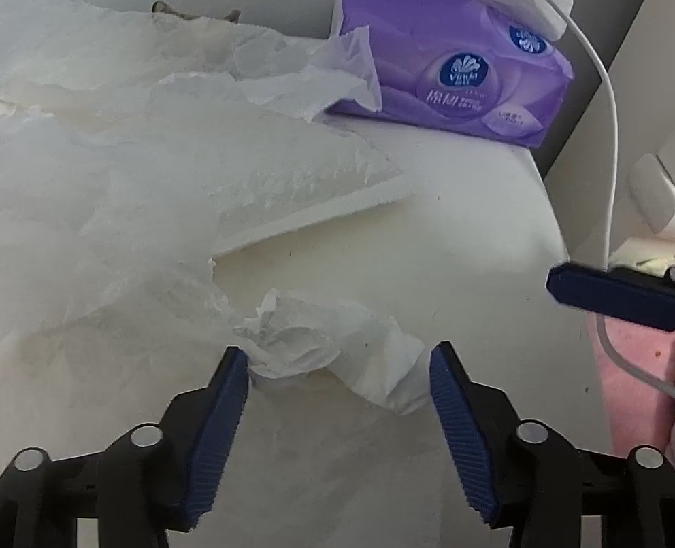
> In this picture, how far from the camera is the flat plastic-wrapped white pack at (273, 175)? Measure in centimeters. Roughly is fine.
approximately 16 centimeters
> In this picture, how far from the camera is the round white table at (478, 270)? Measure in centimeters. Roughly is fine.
approximately 18 centimeters
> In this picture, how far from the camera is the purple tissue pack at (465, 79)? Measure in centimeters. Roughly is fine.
approximately 19 centimeters
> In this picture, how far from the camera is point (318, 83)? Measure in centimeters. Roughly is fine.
approximately 15 centimeters
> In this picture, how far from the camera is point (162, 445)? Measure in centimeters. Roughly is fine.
approximately 7 centimeters
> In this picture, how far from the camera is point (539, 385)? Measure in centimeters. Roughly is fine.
approximately 15 centimeters
